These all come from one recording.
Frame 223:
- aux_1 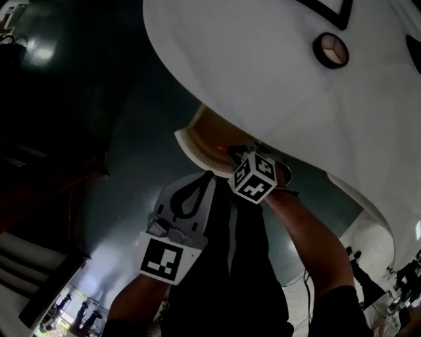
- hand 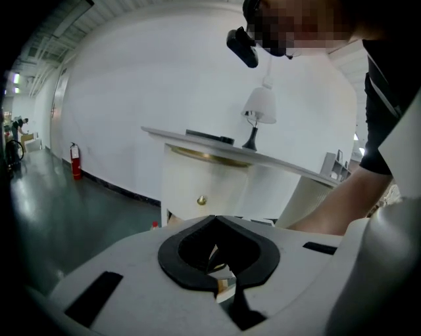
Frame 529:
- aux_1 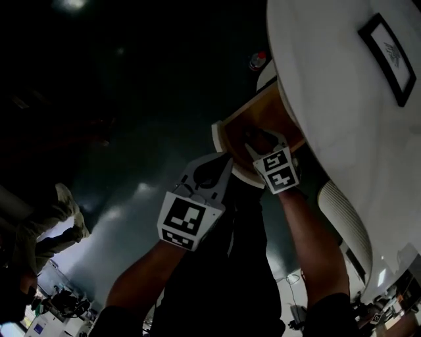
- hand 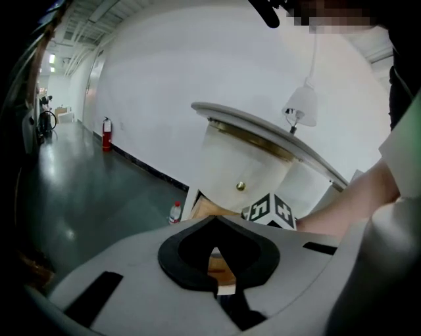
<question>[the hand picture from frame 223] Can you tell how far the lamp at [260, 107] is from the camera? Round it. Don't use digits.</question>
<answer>Forty-three centimetres</answer>
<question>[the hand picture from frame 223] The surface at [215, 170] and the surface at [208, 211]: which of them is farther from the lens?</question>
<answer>The surface at [208, 211]</answer>
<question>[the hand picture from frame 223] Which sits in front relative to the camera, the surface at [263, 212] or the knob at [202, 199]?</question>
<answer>The knob at [202, 199]</answer>
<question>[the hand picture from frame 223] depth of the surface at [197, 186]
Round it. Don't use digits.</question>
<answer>Twenty-six centimetres</answer>
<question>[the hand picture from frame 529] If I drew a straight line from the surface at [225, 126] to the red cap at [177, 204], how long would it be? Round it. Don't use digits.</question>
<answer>Fifty-four centimetres</answer>
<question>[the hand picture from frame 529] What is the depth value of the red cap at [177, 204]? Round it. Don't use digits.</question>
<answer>Fifty-eight centimetres</answer>
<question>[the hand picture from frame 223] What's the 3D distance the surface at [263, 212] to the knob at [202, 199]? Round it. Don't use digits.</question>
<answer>One hundred three centimetres</answer>
